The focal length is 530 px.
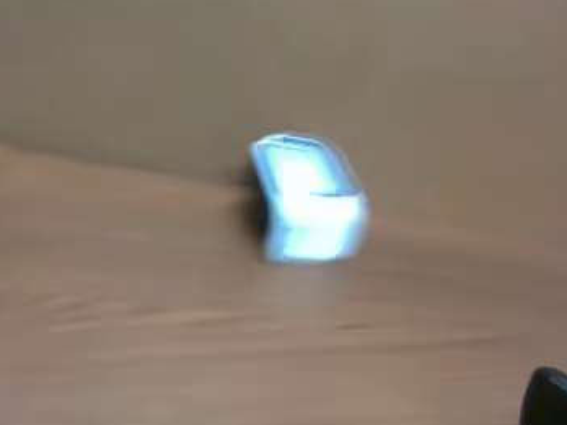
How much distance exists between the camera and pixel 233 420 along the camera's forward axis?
33.2cm

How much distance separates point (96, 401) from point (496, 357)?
36.6 centimetres

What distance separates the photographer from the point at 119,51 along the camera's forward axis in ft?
1.856

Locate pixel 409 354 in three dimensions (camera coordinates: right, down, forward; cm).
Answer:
(10.6, 12.1, 46.4)

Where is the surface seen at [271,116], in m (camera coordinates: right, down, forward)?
(-0.017, -0.118, 0.651)

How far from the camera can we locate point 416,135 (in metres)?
0.721

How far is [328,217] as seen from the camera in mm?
531

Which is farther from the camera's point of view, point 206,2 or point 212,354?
point 206,2

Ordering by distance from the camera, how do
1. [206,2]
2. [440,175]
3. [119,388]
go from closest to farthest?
[119,388], [206,2], [440,175]

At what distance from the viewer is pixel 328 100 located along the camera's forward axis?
2.167 feet

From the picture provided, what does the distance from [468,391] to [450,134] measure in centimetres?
39.0

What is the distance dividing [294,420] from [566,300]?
47.3cm

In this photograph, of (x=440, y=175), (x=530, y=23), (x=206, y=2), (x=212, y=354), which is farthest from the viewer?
(x=440, y=175)

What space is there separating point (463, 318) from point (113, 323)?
0.353 meters

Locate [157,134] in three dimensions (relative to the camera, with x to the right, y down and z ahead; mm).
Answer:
(-152, -93, 622)

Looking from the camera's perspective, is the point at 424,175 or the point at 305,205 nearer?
the point at 305,205

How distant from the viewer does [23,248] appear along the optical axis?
1.331 ft

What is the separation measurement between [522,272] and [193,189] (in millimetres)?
434

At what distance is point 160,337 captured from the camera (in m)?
0.373

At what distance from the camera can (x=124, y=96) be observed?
1.938ft

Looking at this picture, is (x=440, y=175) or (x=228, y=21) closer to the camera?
(x=228, y=21)

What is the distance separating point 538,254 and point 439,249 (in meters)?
0.198

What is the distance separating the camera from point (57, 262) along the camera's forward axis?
15.98 inches
